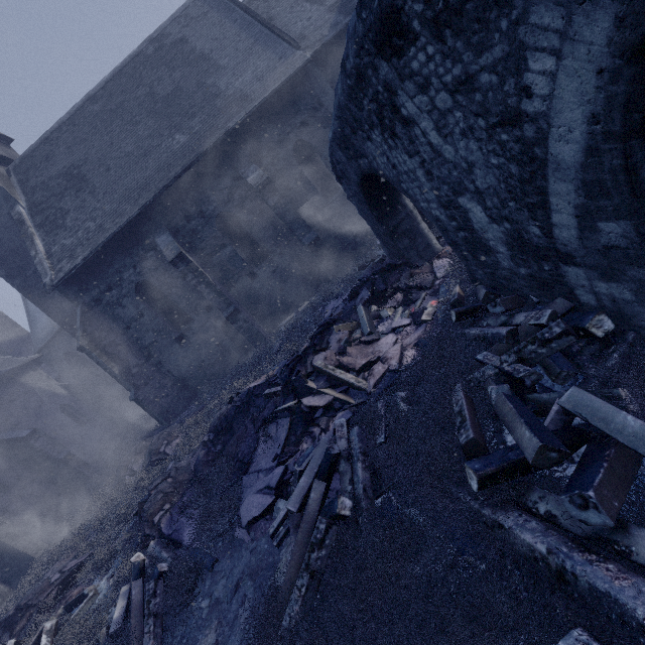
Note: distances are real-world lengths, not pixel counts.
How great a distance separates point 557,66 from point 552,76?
0.23 feet

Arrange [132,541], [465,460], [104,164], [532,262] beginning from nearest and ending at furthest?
1. [465,460]
2. [532,262]
3. [132,541]
4. [104,164]

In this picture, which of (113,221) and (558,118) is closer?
(558,118)

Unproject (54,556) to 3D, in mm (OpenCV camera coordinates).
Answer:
(-8679, 7601, 10461)

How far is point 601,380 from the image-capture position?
3100mm

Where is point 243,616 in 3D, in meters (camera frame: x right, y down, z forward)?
(-1.01, 3.76, 4.13)

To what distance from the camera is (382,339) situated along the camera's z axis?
699cm

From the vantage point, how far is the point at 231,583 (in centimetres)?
472

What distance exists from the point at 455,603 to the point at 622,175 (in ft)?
11.2

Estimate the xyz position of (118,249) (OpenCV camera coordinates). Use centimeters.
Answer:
(-809, -290, 1278)

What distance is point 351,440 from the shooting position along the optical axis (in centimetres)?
466

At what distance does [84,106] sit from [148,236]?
7768 millimetres

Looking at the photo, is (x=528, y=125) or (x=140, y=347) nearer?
(x=528, y=125)

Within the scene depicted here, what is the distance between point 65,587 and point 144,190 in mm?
12615

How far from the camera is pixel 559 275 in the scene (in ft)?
11.6

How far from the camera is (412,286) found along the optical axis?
7.85 metres

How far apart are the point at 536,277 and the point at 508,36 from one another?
2.57 meters

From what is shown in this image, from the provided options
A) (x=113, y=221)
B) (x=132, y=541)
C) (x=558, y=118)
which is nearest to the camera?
(x=558, y=118)

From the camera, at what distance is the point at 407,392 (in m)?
4.67

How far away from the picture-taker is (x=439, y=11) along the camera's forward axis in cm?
246

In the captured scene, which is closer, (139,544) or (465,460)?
(465,460)

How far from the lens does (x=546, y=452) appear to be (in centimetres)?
258

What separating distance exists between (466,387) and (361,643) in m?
2.86
